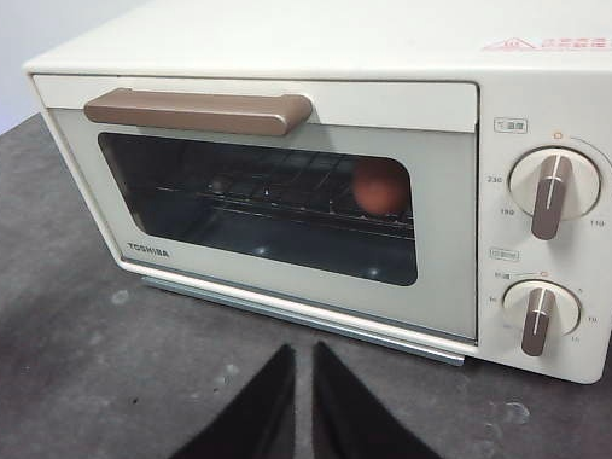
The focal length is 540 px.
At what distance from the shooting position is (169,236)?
0.419 meters

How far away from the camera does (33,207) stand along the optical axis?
633 millimetres

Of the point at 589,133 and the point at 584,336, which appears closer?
the point at 589,133

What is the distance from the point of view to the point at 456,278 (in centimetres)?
29.9

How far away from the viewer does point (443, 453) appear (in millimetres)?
309

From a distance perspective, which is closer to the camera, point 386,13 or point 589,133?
point 589,133

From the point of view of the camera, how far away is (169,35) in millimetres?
348

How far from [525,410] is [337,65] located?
22.6cm

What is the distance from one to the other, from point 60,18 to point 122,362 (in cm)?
71.0

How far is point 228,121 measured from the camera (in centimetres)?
26.7

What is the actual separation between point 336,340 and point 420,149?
179 mm

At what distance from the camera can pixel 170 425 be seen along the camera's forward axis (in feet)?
1.164

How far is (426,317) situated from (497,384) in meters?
0.064

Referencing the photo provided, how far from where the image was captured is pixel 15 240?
1.898 feet

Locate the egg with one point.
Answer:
(384, 189)

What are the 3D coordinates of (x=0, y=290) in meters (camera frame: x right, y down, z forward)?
(-0.286, 0.057, 0.510)

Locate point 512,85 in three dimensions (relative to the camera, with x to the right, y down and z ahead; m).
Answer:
(0.083, -0.058, 0.222)

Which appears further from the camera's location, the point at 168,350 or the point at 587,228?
the point at 168,350
